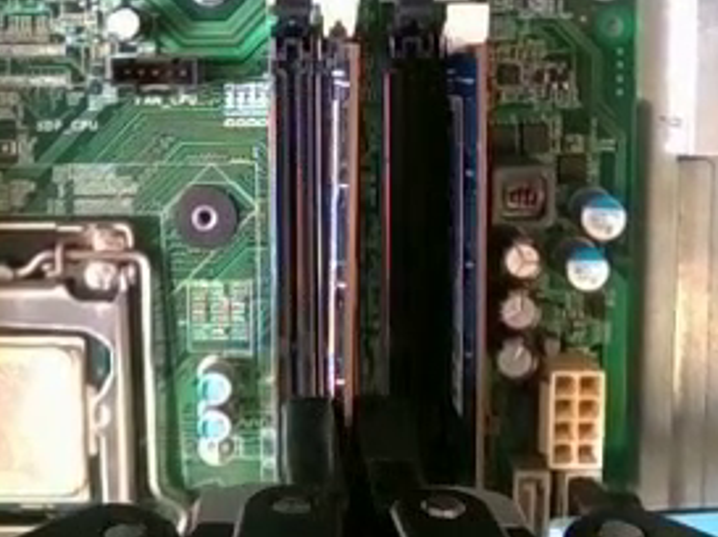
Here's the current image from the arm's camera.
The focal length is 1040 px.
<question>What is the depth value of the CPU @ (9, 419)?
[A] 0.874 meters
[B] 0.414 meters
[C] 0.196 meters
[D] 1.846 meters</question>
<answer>C</answer>
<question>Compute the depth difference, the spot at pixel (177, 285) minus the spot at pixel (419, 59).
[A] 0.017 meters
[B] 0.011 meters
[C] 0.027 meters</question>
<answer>C</answer>
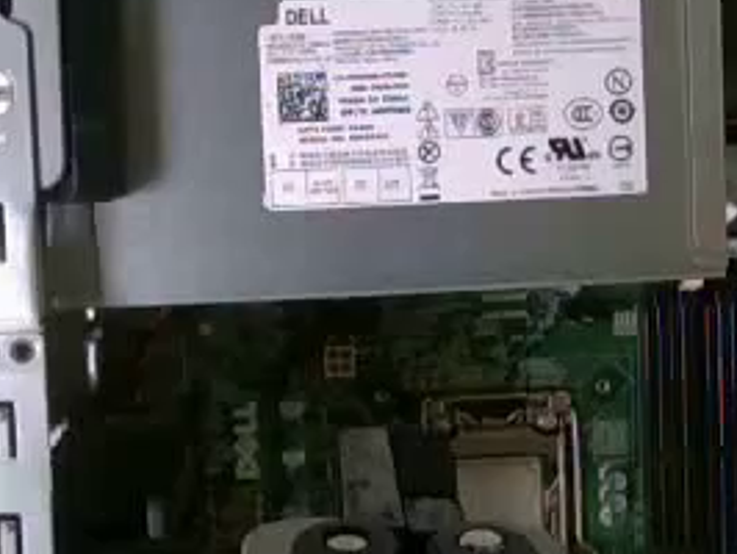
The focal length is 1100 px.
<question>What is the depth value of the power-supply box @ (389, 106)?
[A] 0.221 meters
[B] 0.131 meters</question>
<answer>A</answer>
